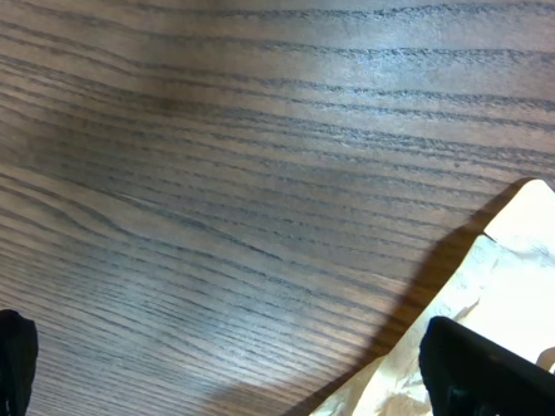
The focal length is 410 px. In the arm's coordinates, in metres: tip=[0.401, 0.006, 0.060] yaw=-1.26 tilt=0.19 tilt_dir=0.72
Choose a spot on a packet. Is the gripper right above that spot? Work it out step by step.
Packet: at (528, 294)
Spot straight below the gripper: (234, 230)
Error right in the picture ≈ 0.115 m
Error up in the picture ≈ -0.021 m
Picture right, in the arm's axes = (cos(yaw), sin(yaw)) = (cos(-1.26), sin(-1.26)) = (0.306, -0.952)
Picture up, in the arm's axes = (-sin(yaw), cos(yaw)) = (0.952, 0.306)
Move = error right × picture right + error up × picture up = 0.115 × (0.306, -0.952) + (-0.021) × (0.952, 0.306) = (0.015, -0.116) m
New position = tip + move = (0.401, 0.006) + (0.015, -0.116) = (0.416, -0.110) m
Length of the move = √(0.015² + (-0.116)²) = 0.117 m
Lined up (within 0.02 m)? 0.117 ≥ 0.02, so no
